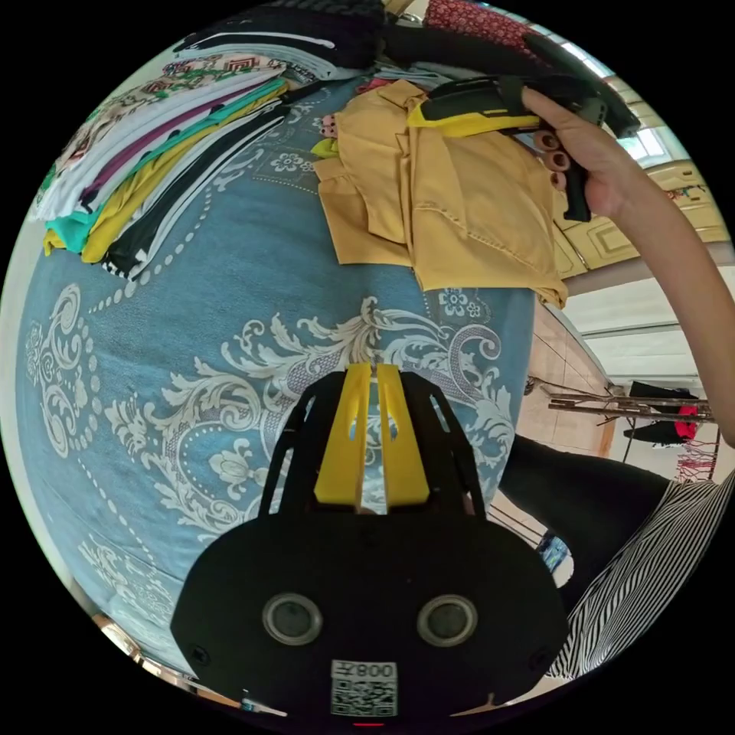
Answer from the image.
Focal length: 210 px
Q: Who is nearer to the camera, the spot at (191,300) or the spot at (354,539)?
A: the spot at (354,539)
Q: Who is nearer to the camera, the spot at (553,337) or the spot at (193,494)?
A: the spot at (193,494)
Q: Who is nearer to the camera, the spot at (248,360) or the spot at (380,309)?
A: the spot at (248,360)
Q: Would you say the spot at (442,544) sits under 1.1 inches away from the camera?
A: nope
